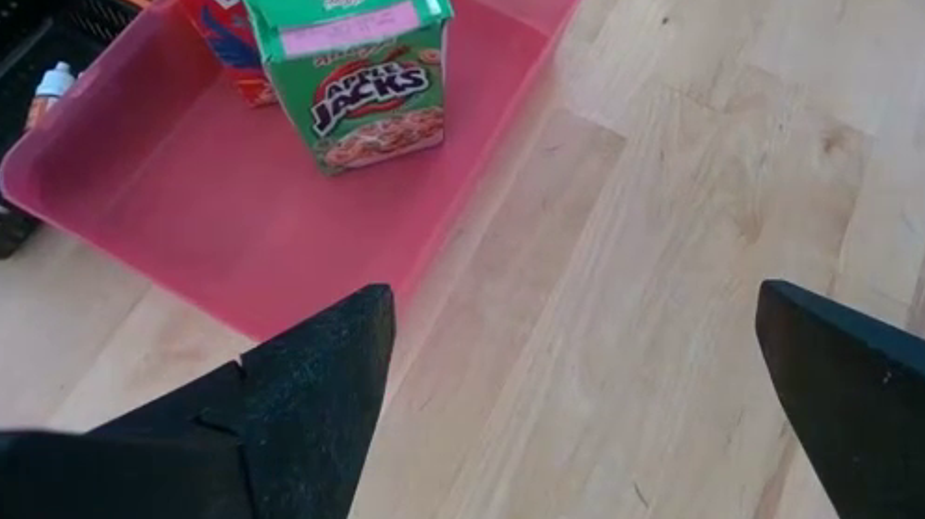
Find the gripper displacement, left-right and up-down in the camera view, that aligns it with the green carton @ (350, 17). [inches]
The move is 3.0 inches to the left and 1.6 inches up.
I need to line up with the pink plastic tray @ (172, 173). How far sideways? [inches]
Roughly 8.0 inches to the left for the pink plastic tray @ (172, 173).
left or right of the gripper, the black basket @ (12, 15)?
Going by the photo, left.
In the gripper's own frame, what's the up/down move from the current aim to the black basket @ (12, 15)? [inches]
Offset is 1.5 inches up.
Guess how far the green carton @ (350, 17) is from the lens. [inches]
It's roughly 9.4 inches from the lens.
how far forward must the claw go to be level with the black basket @ (12, 15)
[inches]
10.2 inches in the pointing direction.
What's the along-axis gap between the gripper tips and the pink plastic tray @ (172, 173)? [inches]
Looks like 8.8 inches.
